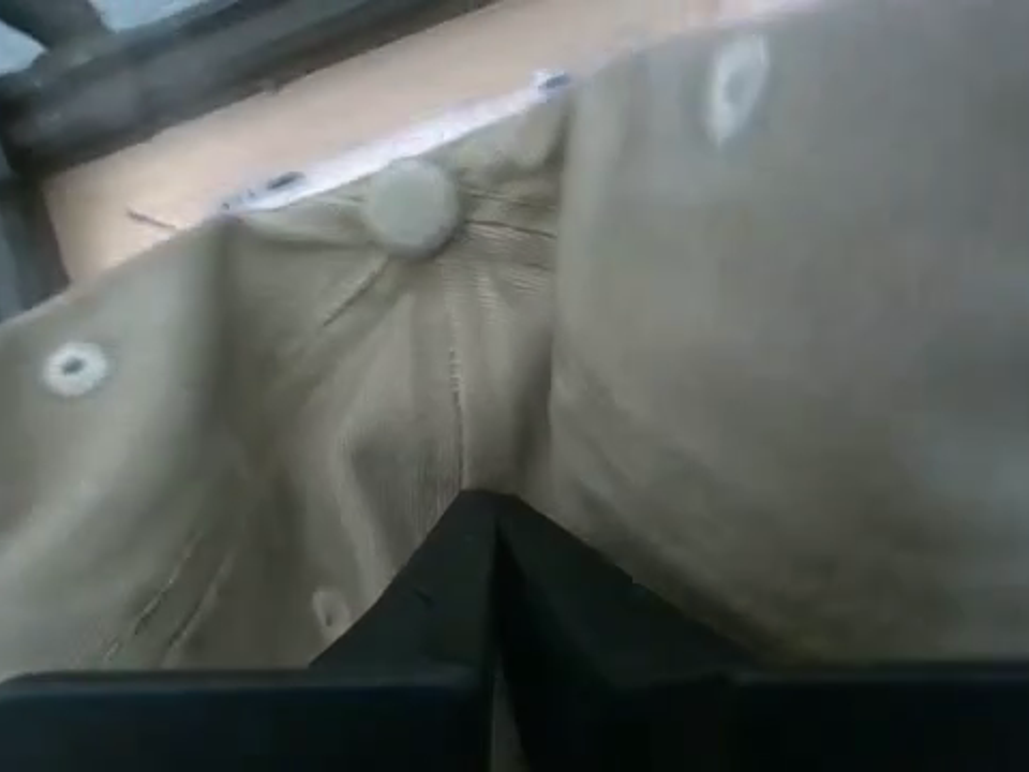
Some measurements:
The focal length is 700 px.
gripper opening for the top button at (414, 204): 0.017 meters
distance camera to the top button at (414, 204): 0.125 meters
